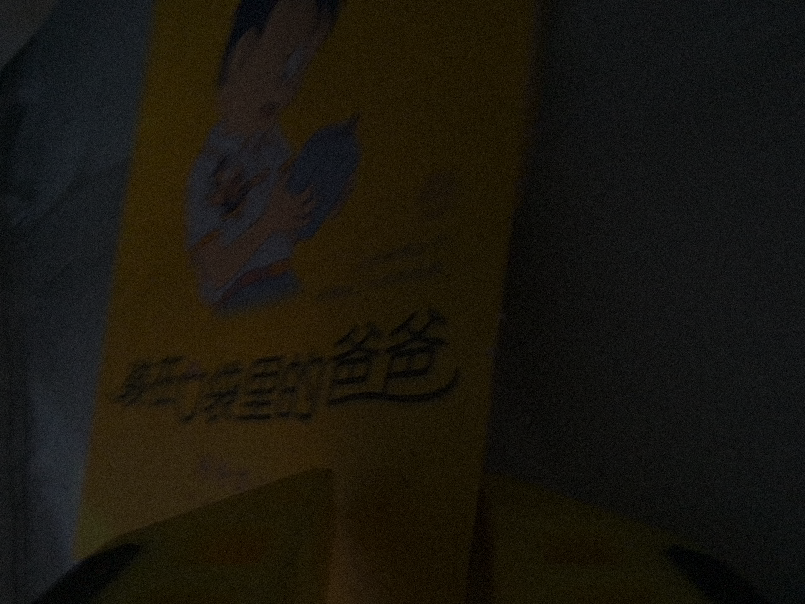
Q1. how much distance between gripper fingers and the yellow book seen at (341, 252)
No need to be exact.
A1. Roughly 54 millimetres.

